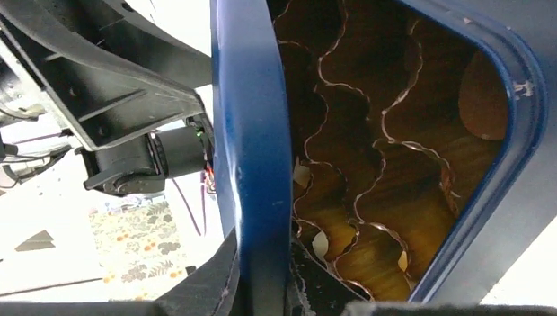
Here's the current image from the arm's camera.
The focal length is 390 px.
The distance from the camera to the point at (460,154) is 17 centimeters.
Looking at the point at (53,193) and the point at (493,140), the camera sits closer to the point at (493,140).
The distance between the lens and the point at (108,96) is 24 centimeters.
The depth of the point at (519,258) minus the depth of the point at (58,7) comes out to -9 centimeters.
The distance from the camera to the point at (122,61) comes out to 23 centimeters.
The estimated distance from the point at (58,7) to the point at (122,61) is 6 centimeters.
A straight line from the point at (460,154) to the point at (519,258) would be 5 centimeters long.
